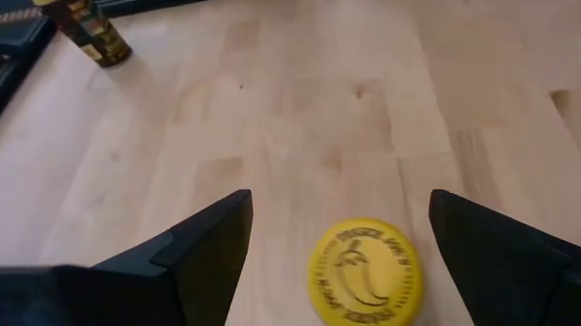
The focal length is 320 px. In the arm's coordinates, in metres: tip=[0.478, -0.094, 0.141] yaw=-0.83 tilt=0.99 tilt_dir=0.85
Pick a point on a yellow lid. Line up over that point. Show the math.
Yellow lid: at (365, 272)
Spot straight below the gripper: (346, 241)
Error right in the image ≈ 0.006 m
Error up in the image ≈ -0.012 m
Image right, in the arm's axes = (cos(yaw), sin(yaw)) = (cos(-0.83), sin(-0.83)) = (0.675, -0.738)
Image up, in the arm's axes = (-sin(yaw), cos(yaw)) = (0.738, 0.675)
Move = error right * image right + error up * image up = 0.006 * (0.675, -0.738) + (-0.012) * (0.738, 0.675) = (-0.005, -0.013) m
New position = tip + move = (0.478, -0.094) + (-0.005, -0.013) = (0.473, -0.107) m
Length of the move = sqrt((-0.005)^2 + (-0.013)^2) = 0.014 m
Lined up before the move (within 0.02 m)? 0.014 < 0.02, so yes
